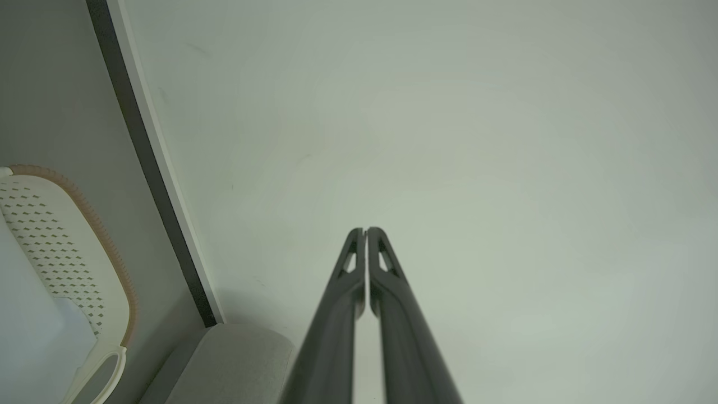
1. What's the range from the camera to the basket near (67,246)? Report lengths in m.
0.361 m
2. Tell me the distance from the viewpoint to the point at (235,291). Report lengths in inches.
31.1 in
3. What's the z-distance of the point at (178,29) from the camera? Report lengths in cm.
47.7 cm
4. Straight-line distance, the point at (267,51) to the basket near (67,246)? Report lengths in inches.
17.3 in
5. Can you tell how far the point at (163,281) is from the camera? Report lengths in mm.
679 mm
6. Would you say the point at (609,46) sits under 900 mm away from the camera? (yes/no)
yes
